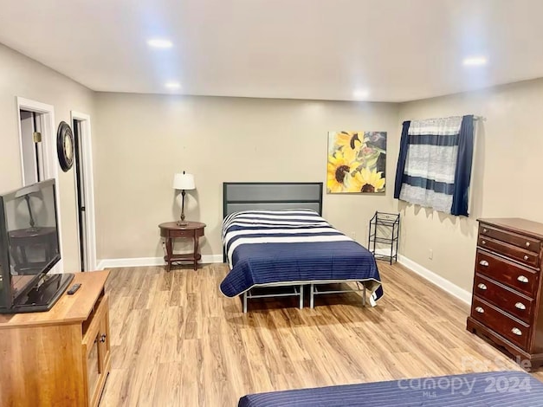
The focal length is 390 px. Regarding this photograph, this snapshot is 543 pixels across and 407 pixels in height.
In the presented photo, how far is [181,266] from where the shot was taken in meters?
5.58

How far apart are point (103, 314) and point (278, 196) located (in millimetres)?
3448

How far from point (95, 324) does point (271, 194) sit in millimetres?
3613

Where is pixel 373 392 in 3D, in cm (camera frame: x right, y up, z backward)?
(47, -86, -179)

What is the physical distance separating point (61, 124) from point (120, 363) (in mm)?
2301

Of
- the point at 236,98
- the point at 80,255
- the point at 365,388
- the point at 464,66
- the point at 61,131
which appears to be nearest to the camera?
the point at 365,388

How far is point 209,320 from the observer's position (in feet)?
12.6

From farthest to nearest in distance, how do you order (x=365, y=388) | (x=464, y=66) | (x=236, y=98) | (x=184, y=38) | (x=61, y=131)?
(x=236, y=98), (x=61, y=131), (x=464, y=66), (x=184, y=38), (x=365, y=388)

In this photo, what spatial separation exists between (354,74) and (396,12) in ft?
5.69

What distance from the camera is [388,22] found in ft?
6.67

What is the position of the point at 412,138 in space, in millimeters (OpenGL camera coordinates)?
(1993, 910, -5516)

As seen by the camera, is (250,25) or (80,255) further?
(80,255)

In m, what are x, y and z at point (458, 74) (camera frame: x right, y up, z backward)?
(1.65, 1.14, -3.45)

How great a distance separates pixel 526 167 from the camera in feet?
12.1

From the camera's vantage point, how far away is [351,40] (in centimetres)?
237

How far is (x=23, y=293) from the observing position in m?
2.18

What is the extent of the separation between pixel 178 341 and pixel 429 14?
306 centimetres

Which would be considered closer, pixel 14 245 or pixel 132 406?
pixel 14 245

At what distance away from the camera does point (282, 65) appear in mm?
3205

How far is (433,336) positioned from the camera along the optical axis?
3.60 m

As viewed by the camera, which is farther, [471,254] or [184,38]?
[471,254]

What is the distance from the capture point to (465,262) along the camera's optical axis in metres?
4.48

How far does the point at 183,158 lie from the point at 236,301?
226 centimetres
